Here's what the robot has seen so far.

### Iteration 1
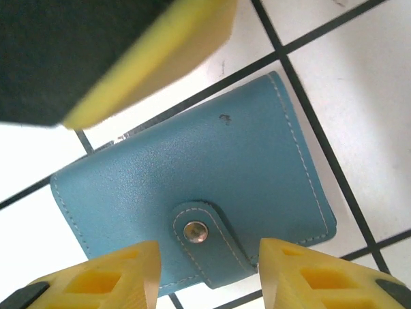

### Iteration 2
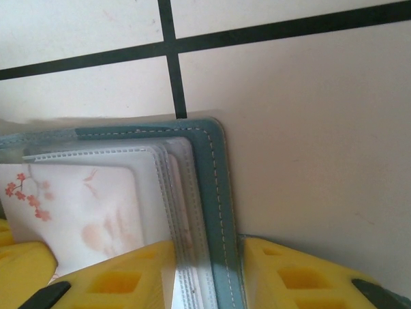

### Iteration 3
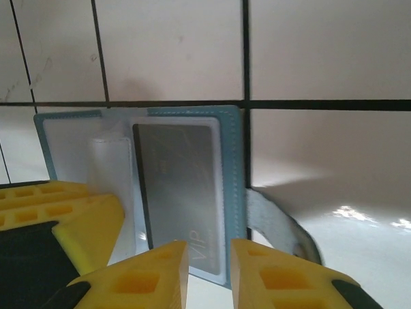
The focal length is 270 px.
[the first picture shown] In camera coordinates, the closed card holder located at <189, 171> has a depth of 10.8 centimetres.
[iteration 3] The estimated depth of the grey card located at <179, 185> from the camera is 15.5 centimetres.
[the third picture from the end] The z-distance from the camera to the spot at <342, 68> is 11.5 centimetres.
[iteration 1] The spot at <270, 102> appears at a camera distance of 10.0 centimetres.
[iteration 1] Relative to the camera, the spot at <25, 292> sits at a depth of 6.0 centimetres.
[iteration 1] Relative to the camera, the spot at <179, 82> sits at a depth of 12.2 centimetres.
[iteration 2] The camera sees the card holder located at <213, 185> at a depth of 8.5 centimetres.
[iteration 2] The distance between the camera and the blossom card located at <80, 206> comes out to 9.6 centimetres.
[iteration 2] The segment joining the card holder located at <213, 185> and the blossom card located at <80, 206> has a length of 5.0 centimetres.
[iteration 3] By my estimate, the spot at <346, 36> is 9.7 centimetres from the camera.
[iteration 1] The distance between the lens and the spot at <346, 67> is 11.5 centimetres.
